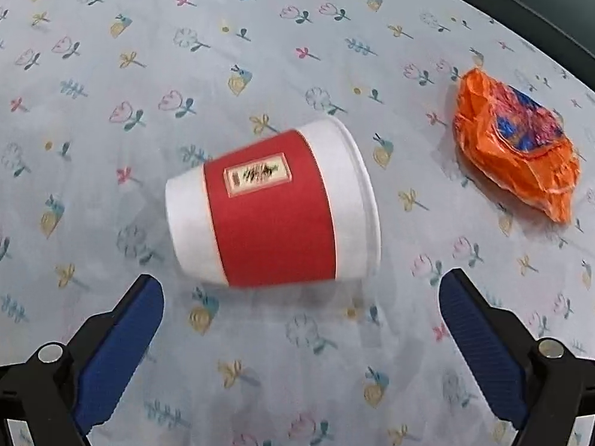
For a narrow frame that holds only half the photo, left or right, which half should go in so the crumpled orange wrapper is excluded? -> left
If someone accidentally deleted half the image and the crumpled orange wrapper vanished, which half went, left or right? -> right
